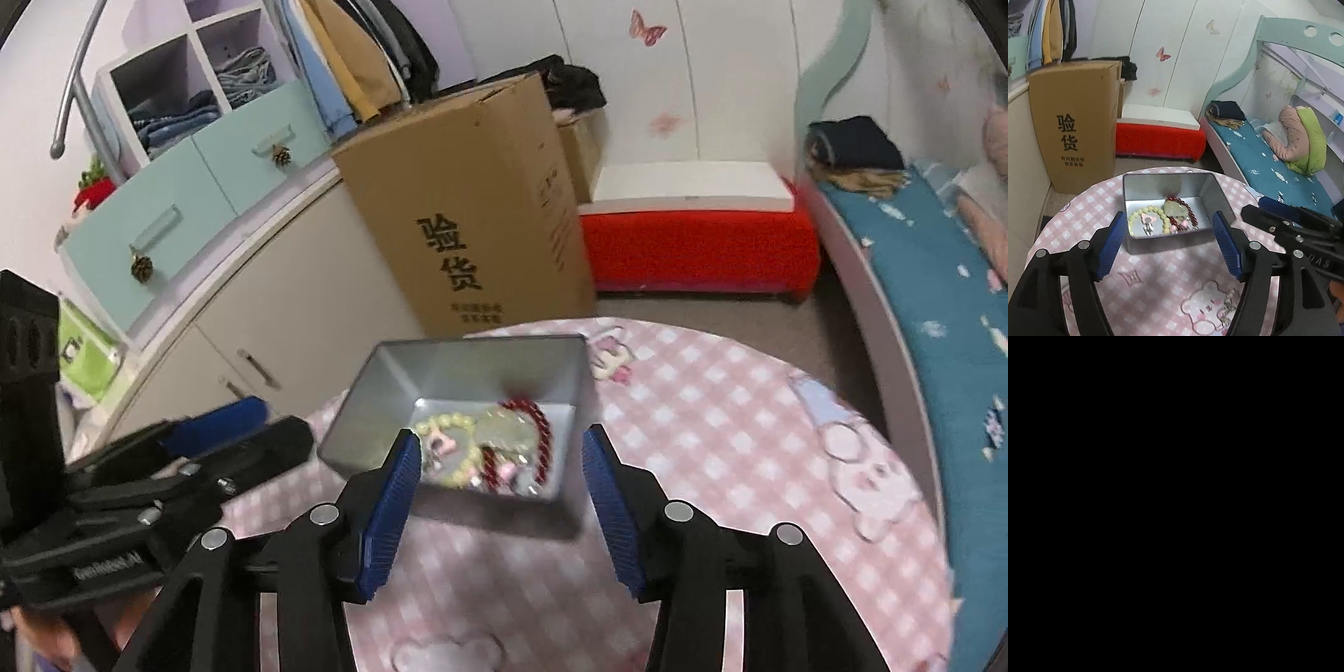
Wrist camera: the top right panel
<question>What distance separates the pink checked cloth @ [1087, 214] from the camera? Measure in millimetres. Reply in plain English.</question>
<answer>It's 220 millimetres away.</answer>
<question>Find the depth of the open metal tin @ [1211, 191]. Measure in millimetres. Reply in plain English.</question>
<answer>About 265 millimetres.</answer>
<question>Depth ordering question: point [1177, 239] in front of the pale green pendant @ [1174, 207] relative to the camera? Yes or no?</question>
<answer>Yes</answer>
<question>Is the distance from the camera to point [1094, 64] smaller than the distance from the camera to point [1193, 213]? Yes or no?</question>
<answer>No</answer>
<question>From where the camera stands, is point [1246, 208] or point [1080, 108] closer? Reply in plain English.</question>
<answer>Point [1246, 208] sits closer.</answer>
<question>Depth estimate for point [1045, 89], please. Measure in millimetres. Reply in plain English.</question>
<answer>484 millimetres, roughly.</answer>
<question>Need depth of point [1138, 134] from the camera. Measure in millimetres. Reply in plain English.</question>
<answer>The depth is 1188 millimetres.</answer>
